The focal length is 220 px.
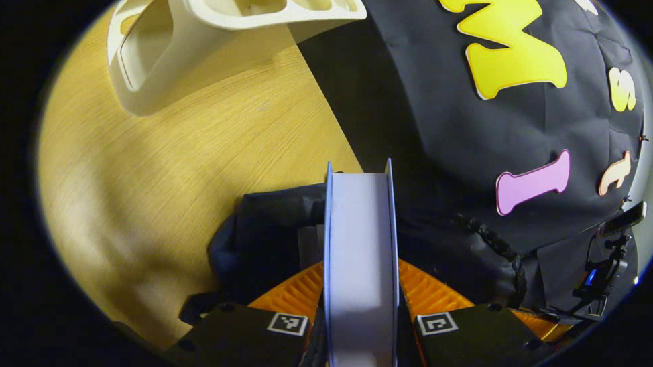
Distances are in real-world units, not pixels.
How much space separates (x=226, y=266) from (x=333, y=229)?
0.132 meters

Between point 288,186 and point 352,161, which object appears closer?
point 288,186

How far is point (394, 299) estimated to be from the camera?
0.091 meters

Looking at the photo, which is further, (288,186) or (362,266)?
(288,186)

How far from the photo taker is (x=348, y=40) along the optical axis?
33.4 cm

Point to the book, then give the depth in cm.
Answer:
(360, 264), 10.6 cm

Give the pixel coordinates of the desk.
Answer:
(159,163)

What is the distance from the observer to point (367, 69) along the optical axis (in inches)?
14.55

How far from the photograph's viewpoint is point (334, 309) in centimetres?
9.5

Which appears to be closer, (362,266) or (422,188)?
(362,266)

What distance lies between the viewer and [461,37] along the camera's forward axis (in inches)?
10.37

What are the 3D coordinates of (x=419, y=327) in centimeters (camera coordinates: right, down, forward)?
(3.1, 6.3, 5.8)

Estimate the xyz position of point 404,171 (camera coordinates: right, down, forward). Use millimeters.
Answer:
(194, -35, 510)

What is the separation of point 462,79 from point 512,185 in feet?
1.155

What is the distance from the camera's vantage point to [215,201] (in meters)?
0.204

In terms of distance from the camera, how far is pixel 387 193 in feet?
0.405

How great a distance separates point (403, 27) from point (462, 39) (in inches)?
4.93

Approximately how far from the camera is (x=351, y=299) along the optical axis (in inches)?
3.83

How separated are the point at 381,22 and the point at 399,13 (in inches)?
1.74
